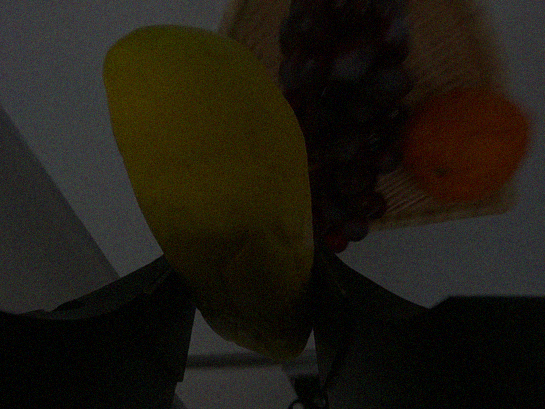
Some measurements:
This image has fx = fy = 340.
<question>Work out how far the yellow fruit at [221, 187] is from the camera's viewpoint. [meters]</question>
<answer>The yellow fruit at [221, 187] has a depth from the camera of 0.081 meters.</answer>
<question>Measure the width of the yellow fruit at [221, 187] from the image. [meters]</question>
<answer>The real width of the yellow fruit at [221, 187] is roughly 0.048 meters.</answer>
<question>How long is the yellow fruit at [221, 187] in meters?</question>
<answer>Tip to tip, the yellow fruit at [221, 187] measures about 0.109 meters.</answer>
